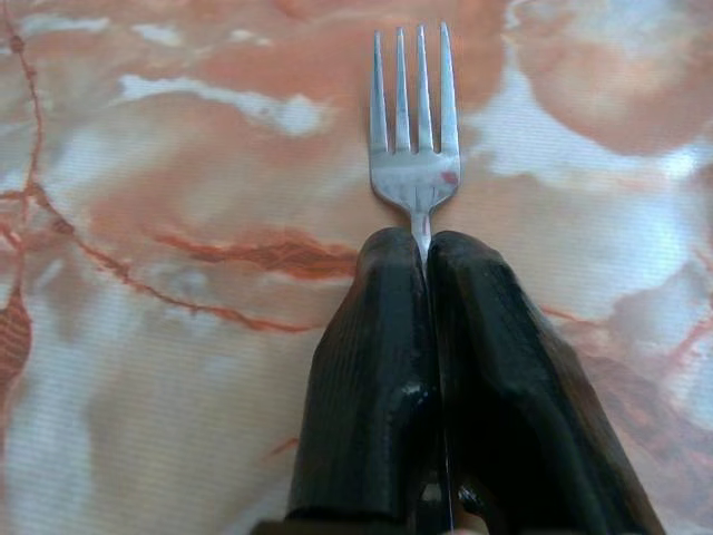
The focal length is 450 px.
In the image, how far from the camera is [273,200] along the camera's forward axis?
0.382 ft

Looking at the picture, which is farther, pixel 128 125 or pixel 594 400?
pixel 128 125

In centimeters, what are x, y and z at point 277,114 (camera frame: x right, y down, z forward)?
(-2.3, -4.4, 13.4)

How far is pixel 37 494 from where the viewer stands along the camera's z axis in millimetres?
87

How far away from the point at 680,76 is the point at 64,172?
17.6 cm

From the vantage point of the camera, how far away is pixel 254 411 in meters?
0.09

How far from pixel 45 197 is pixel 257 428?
0.09 m

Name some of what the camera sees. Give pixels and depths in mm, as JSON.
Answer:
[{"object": "silver fork", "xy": [416, 176], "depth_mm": 124}]

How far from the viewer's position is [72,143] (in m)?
0.14

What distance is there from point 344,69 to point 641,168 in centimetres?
8.7

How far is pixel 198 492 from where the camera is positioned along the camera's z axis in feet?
0.29

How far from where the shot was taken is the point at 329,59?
0.14 meters

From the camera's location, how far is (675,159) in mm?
115

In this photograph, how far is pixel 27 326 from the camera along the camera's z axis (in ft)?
0.35

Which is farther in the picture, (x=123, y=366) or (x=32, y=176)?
(x=32, y=176)

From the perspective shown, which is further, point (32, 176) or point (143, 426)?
point (32, 176)

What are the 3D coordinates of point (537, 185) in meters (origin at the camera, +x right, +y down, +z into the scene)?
(0.046, -0.020, 0.114)

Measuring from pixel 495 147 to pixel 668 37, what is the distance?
2.48 inches
